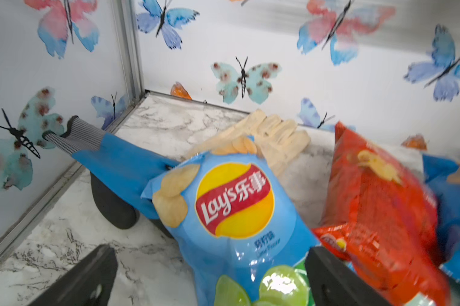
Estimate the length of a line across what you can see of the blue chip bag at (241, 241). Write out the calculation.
True size ≈ 10.8 cm
Endpoints: (191, 266), (298, 215)
Size in the image = sqrt((298 - 191)^2 + (266 - 215)^2) = 119 px
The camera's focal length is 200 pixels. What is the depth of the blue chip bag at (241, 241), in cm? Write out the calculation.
Distance from the camera = focal length * true size / size in the image = 200 * 10.8 / 119 = 18.2 cm
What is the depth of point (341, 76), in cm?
41.4
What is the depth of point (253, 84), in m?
0.459
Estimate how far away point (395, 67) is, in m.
0.388
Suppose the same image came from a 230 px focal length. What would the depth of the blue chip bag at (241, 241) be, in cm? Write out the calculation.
Distance from the camera = focal length * true size / size in the image = 230 * 10.8 / 119 = 20.9 cm
